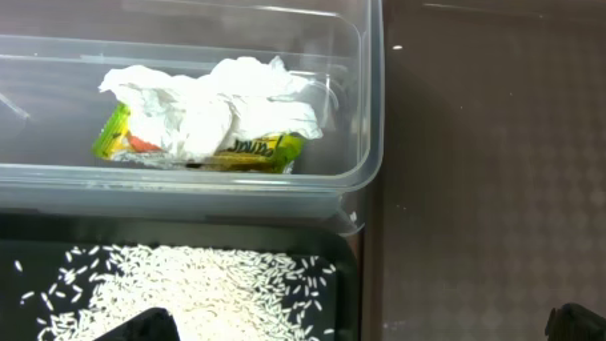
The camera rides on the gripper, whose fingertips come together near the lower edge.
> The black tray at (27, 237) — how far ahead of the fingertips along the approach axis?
15.4 centimetres along the approach axis.
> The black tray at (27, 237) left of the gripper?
Yes
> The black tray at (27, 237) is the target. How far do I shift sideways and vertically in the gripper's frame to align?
It's 21.0 centimetres left and 8.2 centimetres down in the gripper's frame.
